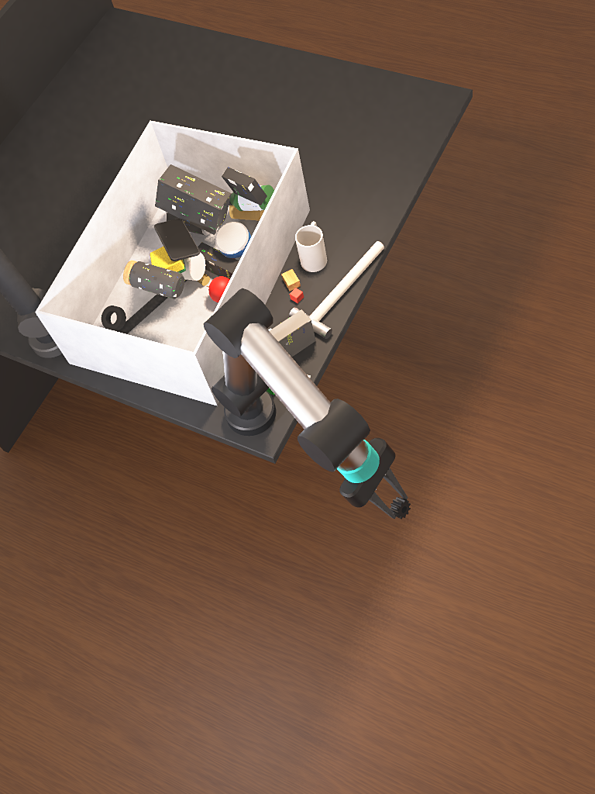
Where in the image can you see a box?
(192,199)

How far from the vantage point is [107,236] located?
228.3cm

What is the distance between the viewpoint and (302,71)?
267.3 cm

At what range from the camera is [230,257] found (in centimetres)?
230.0

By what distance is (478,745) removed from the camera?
2555mm

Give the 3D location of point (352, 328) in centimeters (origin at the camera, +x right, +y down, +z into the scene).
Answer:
(19.1, -23.9, 328.2)

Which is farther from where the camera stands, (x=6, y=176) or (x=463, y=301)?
(x=463, y=301)

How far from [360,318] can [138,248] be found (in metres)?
1.080

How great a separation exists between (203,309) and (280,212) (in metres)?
0.302

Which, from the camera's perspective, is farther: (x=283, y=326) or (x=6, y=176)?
(x=6, y=176)

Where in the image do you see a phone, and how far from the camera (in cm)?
(177, 239), 222.5 cm

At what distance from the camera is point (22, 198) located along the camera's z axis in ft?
8.465

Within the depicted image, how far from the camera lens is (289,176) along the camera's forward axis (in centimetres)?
222.0

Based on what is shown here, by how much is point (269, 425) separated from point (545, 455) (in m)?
1.194

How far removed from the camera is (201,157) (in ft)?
7.830

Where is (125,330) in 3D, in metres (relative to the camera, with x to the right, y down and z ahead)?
(-0.416, -0.161, 2.279)

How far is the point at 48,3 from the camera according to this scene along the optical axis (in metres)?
2.685

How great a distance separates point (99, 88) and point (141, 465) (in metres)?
1.193

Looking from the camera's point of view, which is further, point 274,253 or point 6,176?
point 6,176
